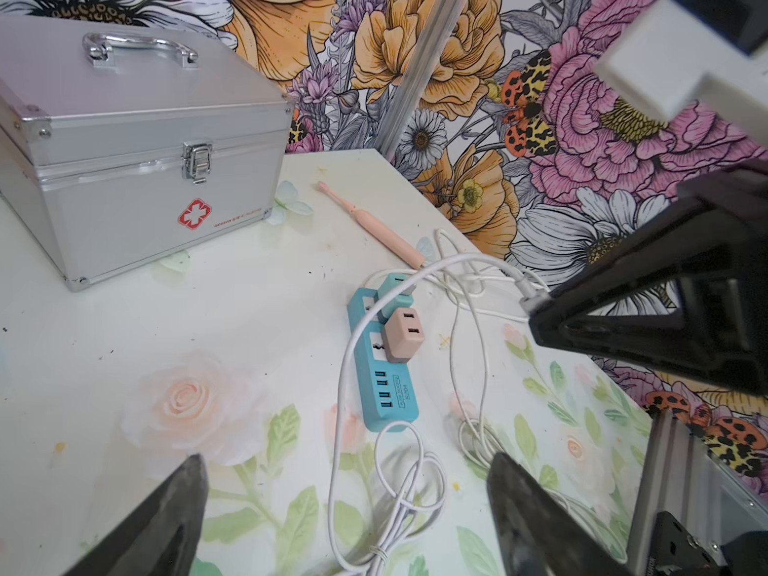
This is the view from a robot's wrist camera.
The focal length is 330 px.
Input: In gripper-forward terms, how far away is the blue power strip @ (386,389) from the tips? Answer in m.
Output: 0.206
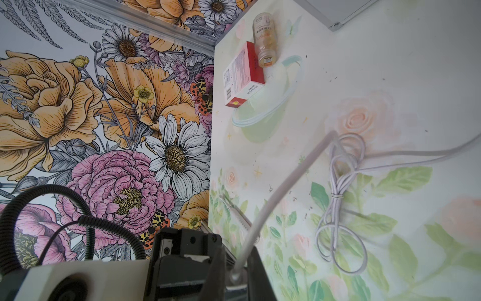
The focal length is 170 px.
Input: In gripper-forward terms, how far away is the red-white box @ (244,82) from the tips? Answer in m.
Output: 0.397
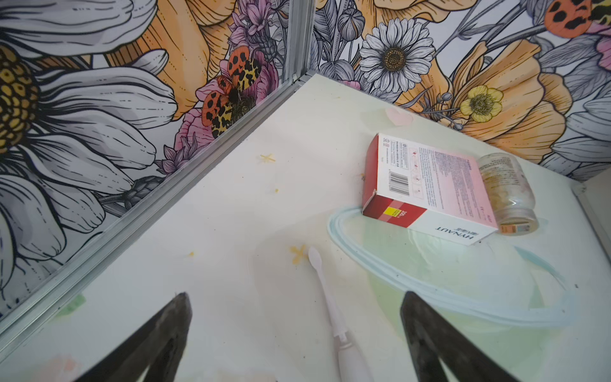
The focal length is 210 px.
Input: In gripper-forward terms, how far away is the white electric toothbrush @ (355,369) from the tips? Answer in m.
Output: 0.034
